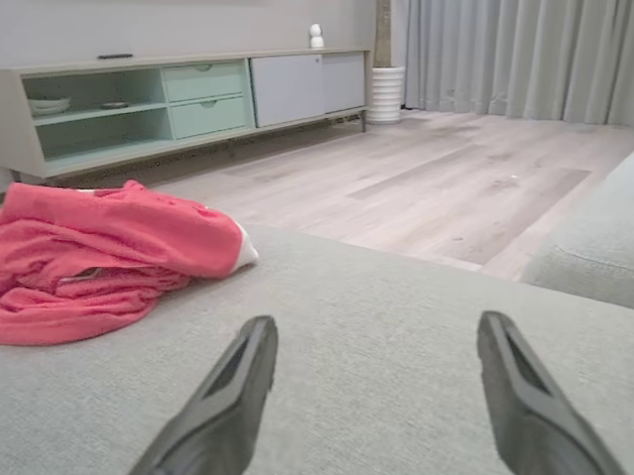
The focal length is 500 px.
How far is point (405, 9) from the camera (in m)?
3.938
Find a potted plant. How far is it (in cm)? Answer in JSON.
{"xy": [389, 75], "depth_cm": 339.7}
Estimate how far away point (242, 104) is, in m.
2.407
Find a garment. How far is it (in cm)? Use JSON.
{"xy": [89, 248], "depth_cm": 38.5}
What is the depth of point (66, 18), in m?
2.019
